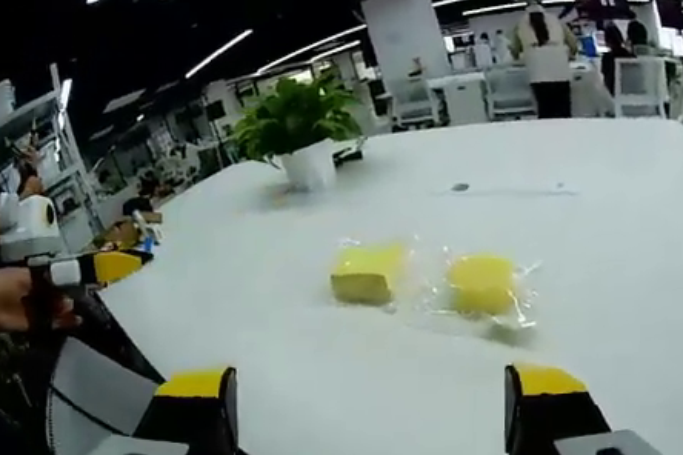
### Can you estimate how wide the yellow block near column 365, row 275 actually is, in centimeters?
9.2 cm

### Could you check which is nearer to the camera, the yellow block near column 365, row 275 or the potted plant near column 294, row 122?
The yellow block

